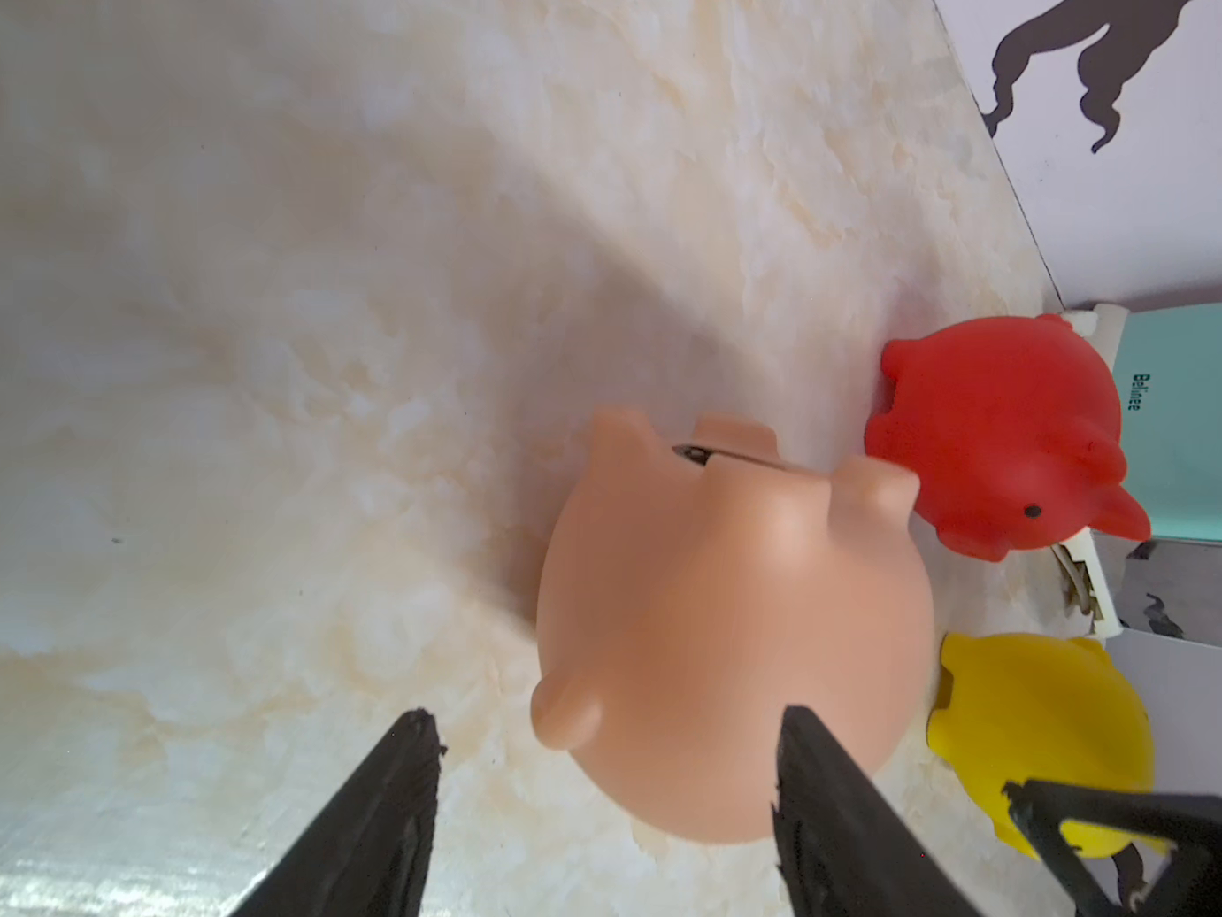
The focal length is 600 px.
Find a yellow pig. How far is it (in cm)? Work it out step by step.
Position in the image: (1033, 728)
Edges: (959, 779), (1113, 665)
Apparent size = √((1113 − 959)² + (779 − 665)²) = 192 px
Real size ≈ 11.0 cm
Depth = focal length × real size ÷ apparent size = 600 × 11.0 ÷ 192 = 34.4 cm
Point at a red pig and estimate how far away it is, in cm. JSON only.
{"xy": [1003, 443], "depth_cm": 27.5}
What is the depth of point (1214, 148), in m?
0.460
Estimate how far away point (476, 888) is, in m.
0.186
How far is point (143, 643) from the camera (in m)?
0.134
